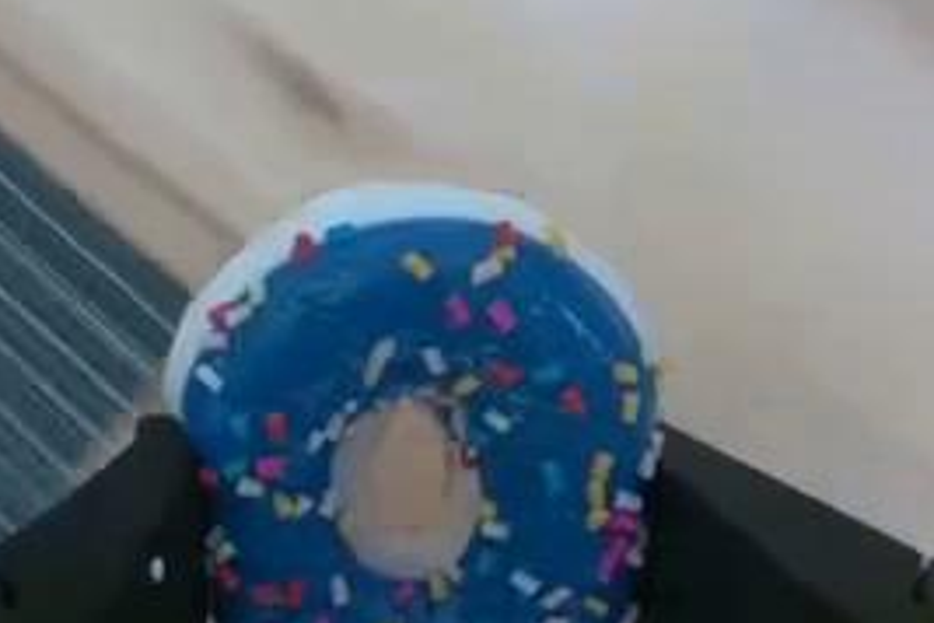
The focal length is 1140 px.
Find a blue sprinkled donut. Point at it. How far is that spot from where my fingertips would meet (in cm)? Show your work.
Where the fingertips would meet: at (414, 464), depth ≈ 10.9 cm
Blue sprinkled donut: at (411, 470), depth ≈ 9.6 cm
Forward = object depth − fingertip depth = 9.6 − 10.9 = -1.3 cm
Right of the fingertips ≈ -0.1 cm
Down from the fingertips ≈ -0.2 cm
Total distance = √(forward² + right² + down²) = √((-1.3)² + (-0.1)² + (-0.2)²) = 1.3 cm
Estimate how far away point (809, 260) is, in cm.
15.2
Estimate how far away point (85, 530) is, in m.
0.080
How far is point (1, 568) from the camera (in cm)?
7.5
